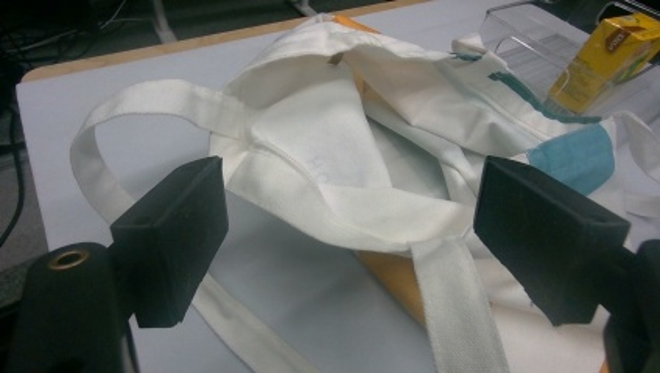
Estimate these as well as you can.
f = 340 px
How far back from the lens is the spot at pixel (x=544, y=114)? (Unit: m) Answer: The spot at pixel (x=544, y=114) sits about 0.300 m away.
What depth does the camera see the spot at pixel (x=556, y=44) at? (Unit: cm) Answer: That's 49.4 cm.
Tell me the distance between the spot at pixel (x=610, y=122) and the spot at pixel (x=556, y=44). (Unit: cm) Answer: I get 29.7 cm.
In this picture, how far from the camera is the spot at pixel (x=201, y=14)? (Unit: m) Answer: About 1.783 m.
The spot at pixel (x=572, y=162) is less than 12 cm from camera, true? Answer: no
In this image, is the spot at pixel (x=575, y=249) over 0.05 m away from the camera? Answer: yes
